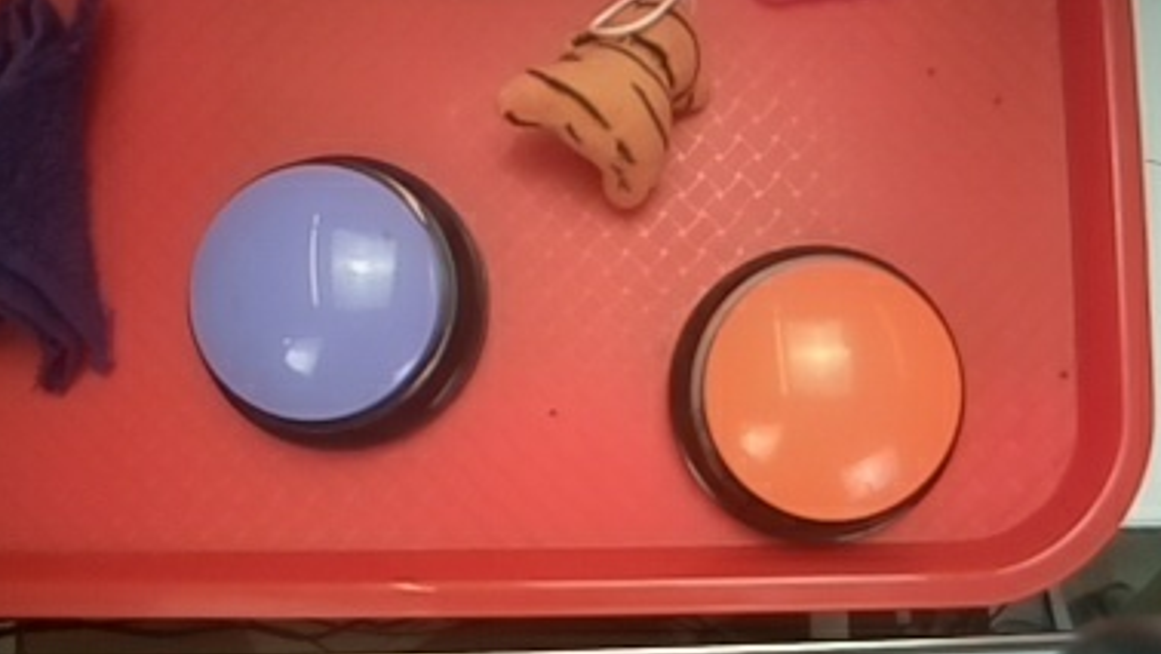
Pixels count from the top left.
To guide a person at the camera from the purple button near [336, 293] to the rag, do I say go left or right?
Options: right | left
left
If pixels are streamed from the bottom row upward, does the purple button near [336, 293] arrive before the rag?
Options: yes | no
yes
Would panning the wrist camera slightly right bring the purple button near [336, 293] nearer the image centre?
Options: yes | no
no
